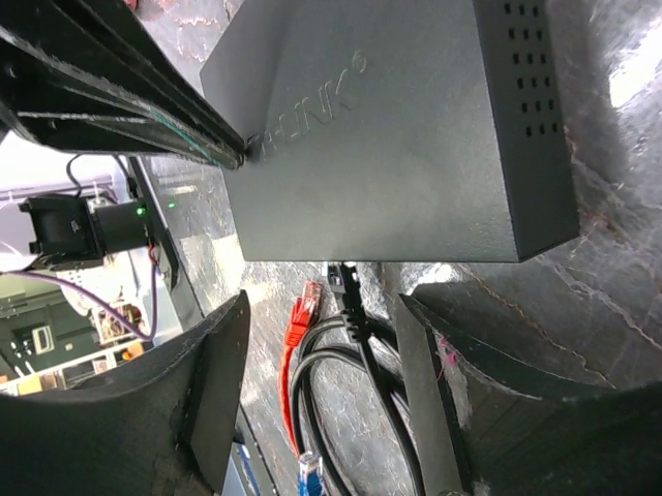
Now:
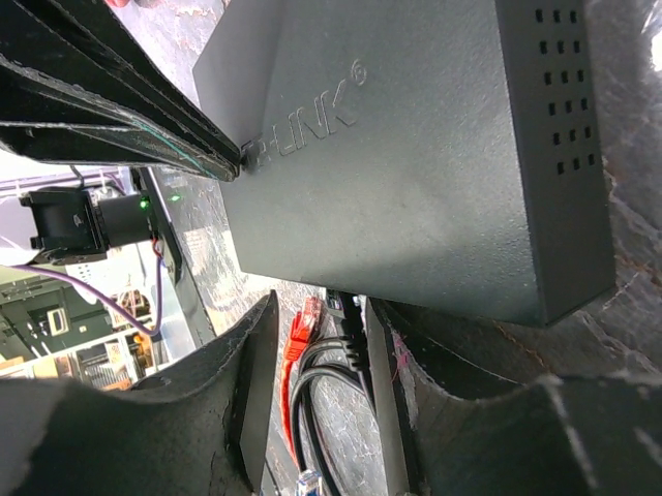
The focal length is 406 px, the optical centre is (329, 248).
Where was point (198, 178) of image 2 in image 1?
[199, 177]
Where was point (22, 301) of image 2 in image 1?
[6, 319]
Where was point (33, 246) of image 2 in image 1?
[32, 251]
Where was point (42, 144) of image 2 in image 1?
[64, 135]
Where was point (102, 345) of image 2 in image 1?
[90, 362]
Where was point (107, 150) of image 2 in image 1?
[122, 141]
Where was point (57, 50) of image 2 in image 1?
[90, 46]
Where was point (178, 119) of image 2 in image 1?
[190, 111]
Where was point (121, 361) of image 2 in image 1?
hidden
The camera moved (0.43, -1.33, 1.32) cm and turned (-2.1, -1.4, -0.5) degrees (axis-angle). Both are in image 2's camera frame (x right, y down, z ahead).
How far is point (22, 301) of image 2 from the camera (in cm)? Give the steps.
Same point in image 1: (6, 319)
Lens distortion: small
Corrected for the turn = (6, 319) rotated by (2.1, 1.4, 0.5) degrees = (23, 300)
Disparity in x = 23 - 22 = 1 px, too small to triangulate
Depth by eye ≈ 435.2 cm
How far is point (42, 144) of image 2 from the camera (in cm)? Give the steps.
Same point in image 1: (64, 135)
Lens distortion: small
Corrected for the turn = (64, 135) rotated by (2.1, 1.4, 0.5) degrees = (76, 118)
Disparity in x = 76 - 42 = 34 px
Pixels from centre = 76 - 329 = -253 px
Depth = (focal length * move right - pixels from centre * move ahead) / disparity = (406 * 0.43 - (-253) * 1.32) / 34 = (174.58 - (-333.96)) / 34 = 508.54 / 34 = 15.0 cm
